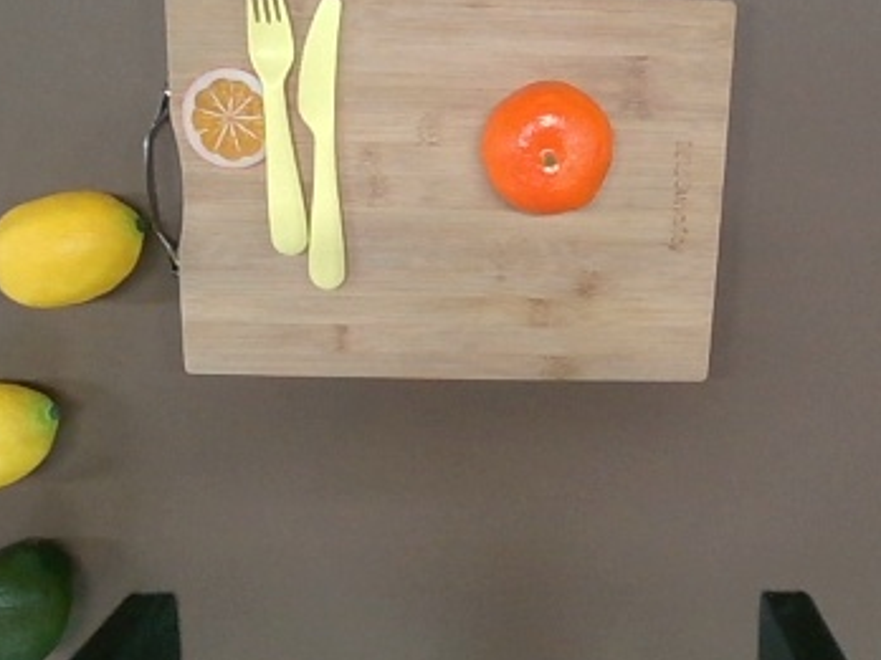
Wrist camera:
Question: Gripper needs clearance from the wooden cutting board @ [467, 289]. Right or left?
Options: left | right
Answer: right

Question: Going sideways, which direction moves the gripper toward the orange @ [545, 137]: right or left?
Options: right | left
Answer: right

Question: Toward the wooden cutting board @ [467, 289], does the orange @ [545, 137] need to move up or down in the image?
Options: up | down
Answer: down

